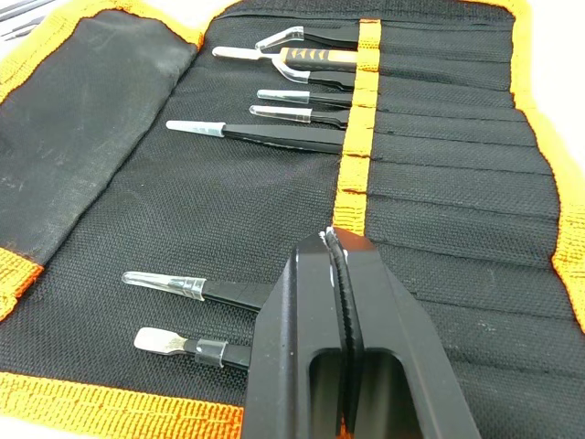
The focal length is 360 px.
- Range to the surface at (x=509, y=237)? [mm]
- 112 millimetres
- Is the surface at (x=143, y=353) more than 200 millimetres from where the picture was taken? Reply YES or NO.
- NO
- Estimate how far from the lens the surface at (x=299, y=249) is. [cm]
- 8.4 centimetres
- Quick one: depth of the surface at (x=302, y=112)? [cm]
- 14.9 centimetres
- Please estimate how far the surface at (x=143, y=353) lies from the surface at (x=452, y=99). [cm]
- 15.4 centimetres
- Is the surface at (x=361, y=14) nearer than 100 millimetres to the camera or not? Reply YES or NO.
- NO
